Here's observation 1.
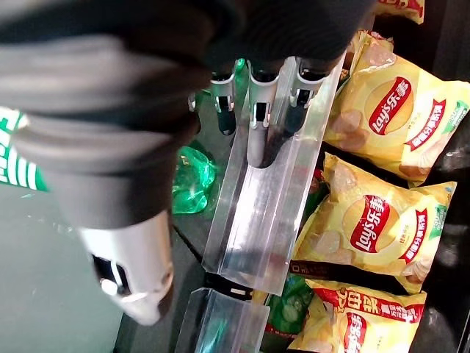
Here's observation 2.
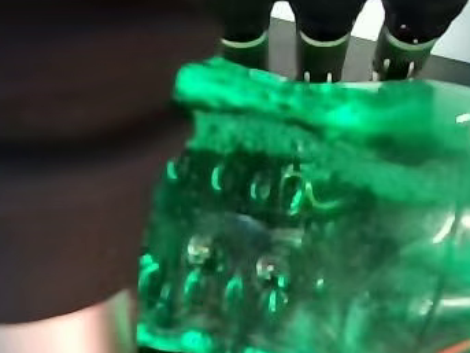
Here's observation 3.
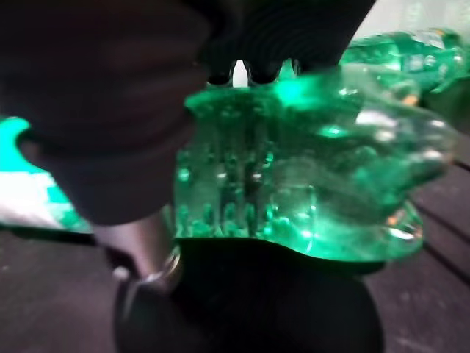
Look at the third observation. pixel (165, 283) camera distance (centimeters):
9.6
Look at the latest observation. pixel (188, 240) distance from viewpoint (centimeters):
11.9
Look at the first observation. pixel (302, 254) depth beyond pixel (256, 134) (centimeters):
23.4
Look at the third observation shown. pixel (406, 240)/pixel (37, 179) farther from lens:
pixel (37, 179)
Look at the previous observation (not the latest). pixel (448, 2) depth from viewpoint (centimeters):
10.0
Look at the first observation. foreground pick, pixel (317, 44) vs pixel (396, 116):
pixel (317, 44)
